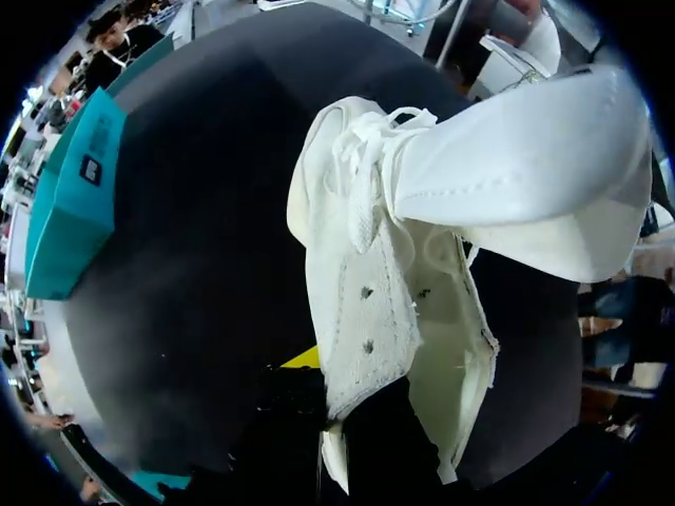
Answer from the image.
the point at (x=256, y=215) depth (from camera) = 9.1 in
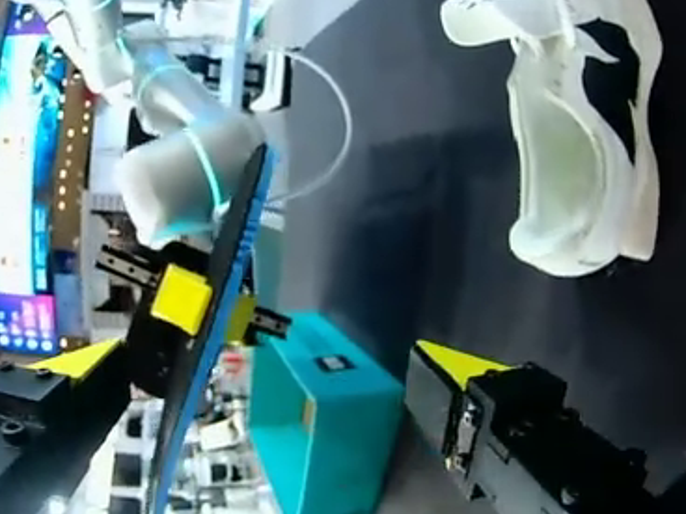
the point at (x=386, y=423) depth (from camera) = 21.4 in
